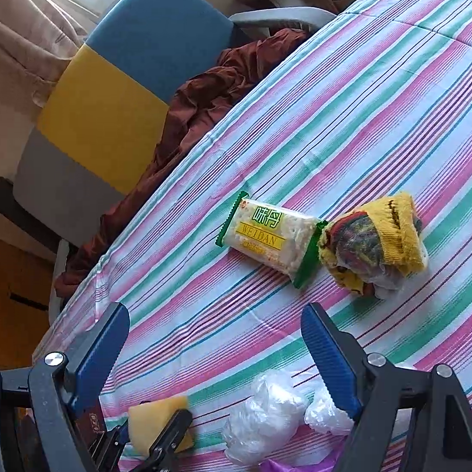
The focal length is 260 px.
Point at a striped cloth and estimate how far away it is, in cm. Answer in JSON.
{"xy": [335, 146], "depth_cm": 22.6}
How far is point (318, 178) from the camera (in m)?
0.227
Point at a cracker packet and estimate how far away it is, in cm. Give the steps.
Pixel: (280, 237)
Edges: (261, 263), (288, 209)
Span in the image = √((288 − 261)² + (263 − 209)²) = 60 px
Real span ≈ 5.0 cm
Distance from the camera = focal length × real span ÷ span in the image = 260 × 5.0 ÷ 60 = 21.7 cm
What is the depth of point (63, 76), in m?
0.738
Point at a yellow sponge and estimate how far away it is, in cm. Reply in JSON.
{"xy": [149, 419], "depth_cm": 18.7}
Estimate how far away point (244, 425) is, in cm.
13.5
